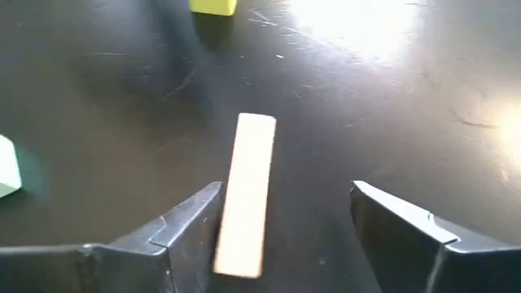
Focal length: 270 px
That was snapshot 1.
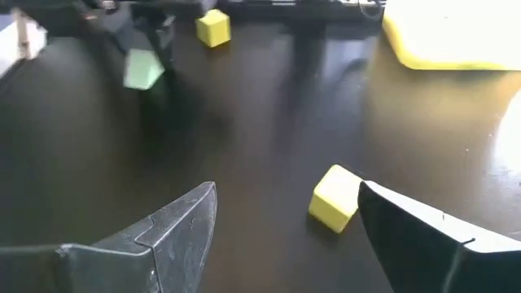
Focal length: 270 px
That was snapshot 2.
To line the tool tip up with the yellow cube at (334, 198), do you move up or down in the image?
down
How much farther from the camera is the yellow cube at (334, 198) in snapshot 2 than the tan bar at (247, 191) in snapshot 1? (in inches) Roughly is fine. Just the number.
3
